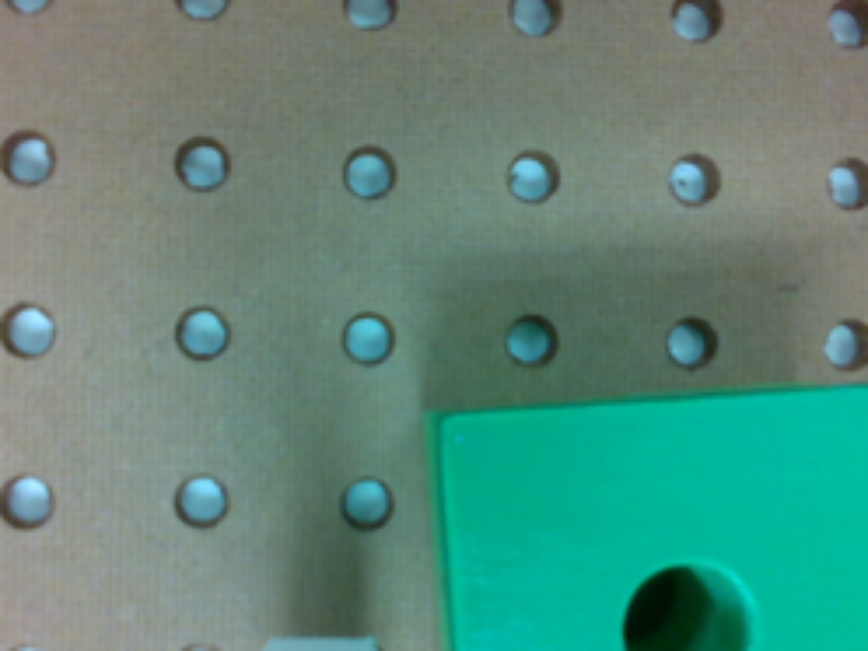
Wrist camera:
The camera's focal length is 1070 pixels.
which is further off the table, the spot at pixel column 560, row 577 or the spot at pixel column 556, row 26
It's the spot at pixel column 560, row 577.
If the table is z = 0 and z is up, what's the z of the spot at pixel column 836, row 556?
Its height is 0.031 metres.
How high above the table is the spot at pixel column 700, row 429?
It's 0.032 metres up.
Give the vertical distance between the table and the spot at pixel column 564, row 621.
It's 0.031 metres up.
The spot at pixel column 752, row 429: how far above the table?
Its height is 0.032 metres.
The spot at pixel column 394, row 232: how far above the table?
Its height is 0.000 metres.
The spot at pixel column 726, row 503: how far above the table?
It's 0.031 metres up.
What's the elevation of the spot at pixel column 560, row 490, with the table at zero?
Its height is 0.031 metres.
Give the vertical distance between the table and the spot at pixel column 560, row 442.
It's 0.031 metres up.
